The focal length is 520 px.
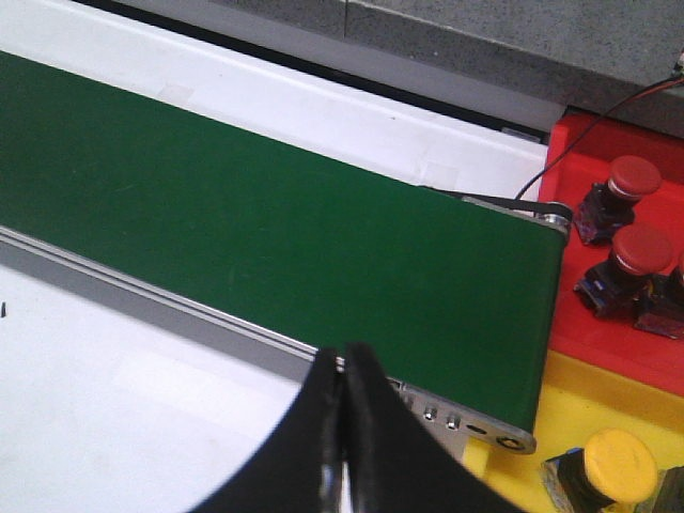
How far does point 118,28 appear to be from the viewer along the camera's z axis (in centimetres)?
58.6

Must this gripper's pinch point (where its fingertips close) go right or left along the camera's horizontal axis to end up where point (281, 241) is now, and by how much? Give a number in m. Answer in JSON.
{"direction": "left", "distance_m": 0.041}

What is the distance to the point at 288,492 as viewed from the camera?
6.4cm

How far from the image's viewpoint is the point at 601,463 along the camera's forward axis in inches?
10.96

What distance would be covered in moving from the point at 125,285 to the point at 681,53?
0.475 meters

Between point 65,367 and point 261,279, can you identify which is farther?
point 65,367

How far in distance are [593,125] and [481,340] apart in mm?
262

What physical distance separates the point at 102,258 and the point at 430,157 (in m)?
0.303

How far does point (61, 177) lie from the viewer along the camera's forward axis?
37.4 centimetres

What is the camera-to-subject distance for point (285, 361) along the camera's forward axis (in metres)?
0.380

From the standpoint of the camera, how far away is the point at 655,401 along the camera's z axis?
13.98 inches

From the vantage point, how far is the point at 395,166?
495 mm

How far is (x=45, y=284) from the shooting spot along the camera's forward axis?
403 millimetres

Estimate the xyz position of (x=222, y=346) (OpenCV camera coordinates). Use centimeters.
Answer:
(-8.4, 7.5, 38.4)

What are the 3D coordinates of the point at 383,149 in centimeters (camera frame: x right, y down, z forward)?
(4.3, -9.1, 50.5)

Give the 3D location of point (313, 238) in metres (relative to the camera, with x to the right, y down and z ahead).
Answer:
(-0.017, -0.004, 0.358)

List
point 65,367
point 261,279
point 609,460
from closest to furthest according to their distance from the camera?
point 609,460 → point 261,279 → point 65,367

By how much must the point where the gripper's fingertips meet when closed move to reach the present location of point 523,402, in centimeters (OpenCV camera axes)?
(10.2, 5.8, 18.5)

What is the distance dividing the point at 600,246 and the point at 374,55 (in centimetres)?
27.4

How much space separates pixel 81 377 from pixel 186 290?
109mm

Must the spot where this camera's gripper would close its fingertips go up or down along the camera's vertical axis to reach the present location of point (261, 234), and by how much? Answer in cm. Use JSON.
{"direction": "up", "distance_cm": 3.9}

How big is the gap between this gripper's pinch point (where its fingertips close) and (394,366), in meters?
0.200

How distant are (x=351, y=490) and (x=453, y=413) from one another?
0.727 ft

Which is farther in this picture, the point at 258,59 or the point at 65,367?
the point at 258,59

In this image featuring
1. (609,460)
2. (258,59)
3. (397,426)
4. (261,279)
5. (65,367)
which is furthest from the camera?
(258,59)

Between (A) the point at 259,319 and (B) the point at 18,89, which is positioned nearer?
(A) the point at 259,319

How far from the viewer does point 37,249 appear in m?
0.348
